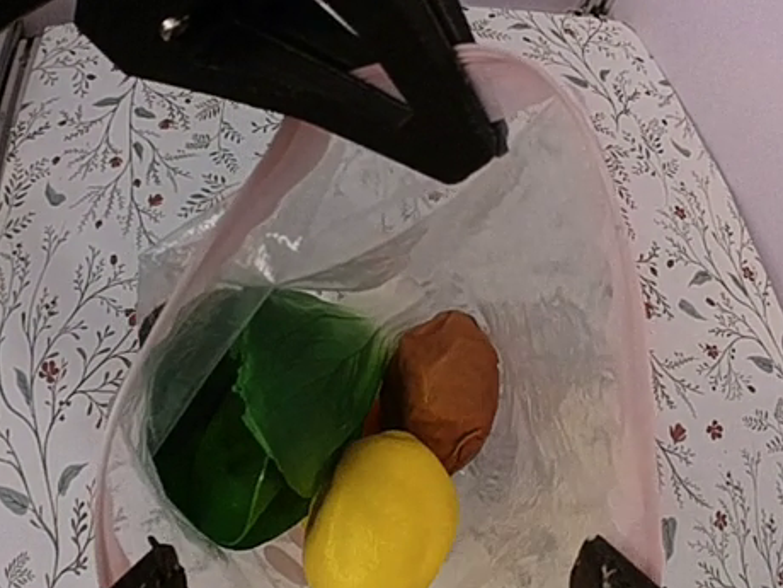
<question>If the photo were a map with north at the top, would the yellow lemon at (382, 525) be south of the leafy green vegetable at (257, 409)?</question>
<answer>yes</answer>
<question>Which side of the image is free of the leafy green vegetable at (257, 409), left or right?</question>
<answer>right</answer>
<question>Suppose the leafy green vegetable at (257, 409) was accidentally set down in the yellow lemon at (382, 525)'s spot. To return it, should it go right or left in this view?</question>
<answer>left</answer>
